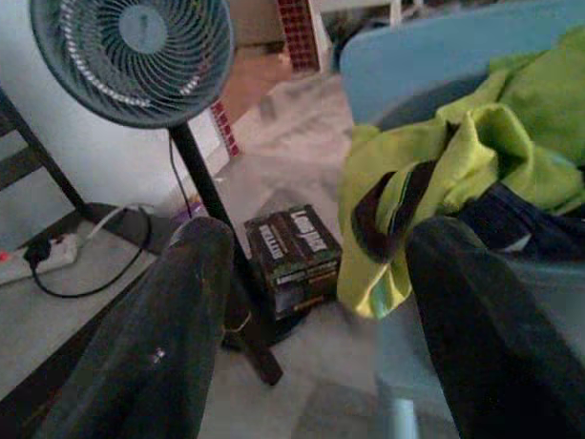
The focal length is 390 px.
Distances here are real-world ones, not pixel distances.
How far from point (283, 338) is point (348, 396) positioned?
19.9 cm

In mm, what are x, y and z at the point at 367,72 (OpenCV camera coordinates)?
(102, -199, 520)

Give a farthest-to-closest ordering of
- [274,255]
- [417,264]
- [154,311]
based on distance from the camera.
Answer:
[274,255]
[417,264]
[154,311]

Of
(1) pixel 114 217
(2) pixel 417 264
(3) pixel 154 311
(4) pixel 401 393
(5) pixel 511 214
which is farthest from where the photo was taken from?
(1) pixel 114 217

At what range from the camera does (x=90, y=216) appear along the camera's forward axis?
30.13 inches

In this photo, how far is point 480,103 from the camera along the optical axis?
391mm

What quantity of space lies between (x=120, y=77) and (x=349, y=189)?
15.69 inches

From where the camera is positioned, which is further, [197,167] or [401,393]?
[197,167]

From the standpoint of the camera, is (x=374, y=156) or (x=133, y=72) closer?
(x=374, y=156)

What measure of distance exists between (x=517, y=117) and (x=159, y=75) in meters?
0.465

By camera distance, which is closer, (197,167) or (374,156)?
(374,156)

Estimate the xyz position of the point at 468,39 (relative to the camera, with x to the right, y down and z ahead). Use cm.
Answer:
(21.6, -22.1, 47.1)

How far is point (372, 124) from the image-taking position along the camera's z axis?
427mm

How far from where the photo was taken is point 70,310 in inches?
22.27

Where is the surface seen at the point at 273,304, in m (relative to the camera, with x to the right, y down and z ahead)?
(-0.044, 0.199, 0.907)

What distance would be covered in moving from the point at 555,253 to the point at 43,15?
0.624 meters

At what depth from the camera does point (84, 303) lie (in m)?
0.569

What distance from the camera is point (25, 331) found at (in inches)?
21.93

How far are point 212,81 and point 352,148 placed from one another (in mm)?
302

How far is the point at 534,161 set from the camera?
1.042ft

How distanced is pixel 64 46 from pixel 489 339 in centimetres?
61.8

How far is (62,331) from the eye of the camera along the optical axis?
537 millimetres

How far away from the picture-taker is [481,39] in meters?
0.467
